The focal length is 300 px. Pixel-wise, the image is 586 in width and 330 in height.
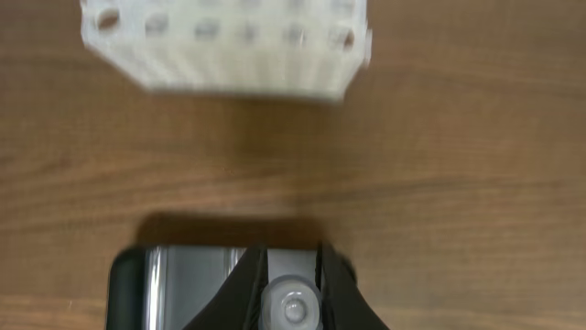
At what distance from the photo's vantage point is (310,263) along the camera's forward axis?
264 millimetres

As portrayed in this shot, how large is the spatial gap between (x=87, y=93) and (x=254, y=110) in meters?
0.155

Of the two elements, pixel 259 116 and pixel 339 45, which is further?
pixel 259 116

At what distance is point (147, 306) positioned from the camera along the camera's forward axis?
0.826ft

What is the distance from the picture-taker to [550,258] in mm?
277

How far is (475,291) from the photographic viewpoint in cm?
27.1

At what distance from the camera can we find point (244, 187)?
272 mm

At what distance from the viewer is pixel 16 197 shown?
26.5 centimetres

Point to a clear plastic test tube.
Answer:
(291, 306)

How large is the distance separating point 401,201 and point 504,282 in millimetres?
120

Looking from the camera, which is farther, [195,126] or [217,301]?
[195,126]

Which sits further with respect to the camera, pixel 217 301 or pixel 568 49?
pixel 568 49

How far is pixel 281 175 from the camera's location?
0.275 metres

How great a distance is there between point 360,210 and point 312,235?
0.049 metres

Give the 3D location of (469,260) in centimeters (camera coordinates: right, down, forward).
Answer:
(16.3, 8.5, 27.4)

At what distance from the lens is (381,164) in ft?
0.918

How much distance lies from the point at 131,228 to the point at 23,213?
9.6 centimetres

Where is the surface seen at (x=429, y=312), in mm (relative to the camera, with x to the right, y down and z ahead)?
(124, 129, 267)
